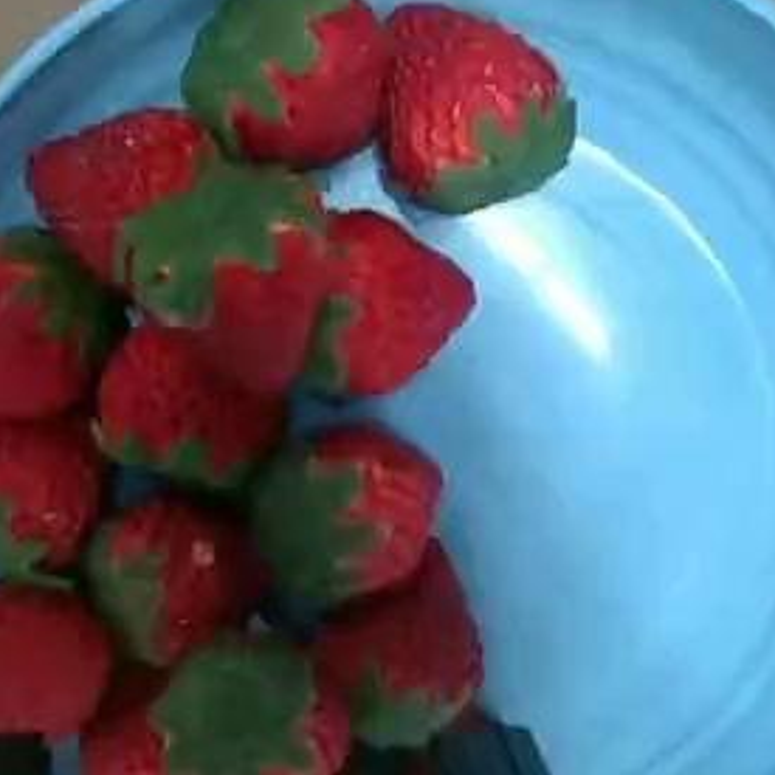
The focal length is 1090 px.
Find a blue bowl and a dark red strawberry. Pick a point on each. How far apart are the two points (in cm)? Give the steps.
Blue bowl: pixel (708, 415), depth: about 20.6 cm
Dark red strawberry: pixel (283, 77), depth: about 16.3 cm
Gap across the image: about 9.4 cm
Depth gap = 20.6 - 16.3 = 4.3 cm
Total distance = sqrt(gap across the image^2 + depth gap^2) = sqrt(9.4^2 + 4.3^2) = 10.3 cm
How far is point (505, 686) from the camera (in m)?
0.220
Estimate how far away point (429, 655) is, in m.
0.190
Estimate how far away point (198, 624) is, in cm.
18.8
